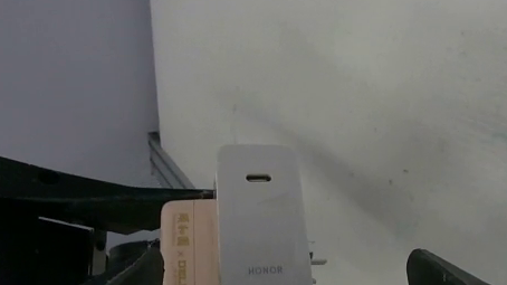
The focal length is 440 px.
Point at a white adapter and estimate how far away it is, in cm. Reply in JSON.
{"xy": [264, 253], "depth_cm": 13.5}
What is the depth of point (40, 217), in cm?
21.8
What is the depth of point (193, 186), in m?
0.604
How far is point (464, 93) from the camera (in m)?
0.210
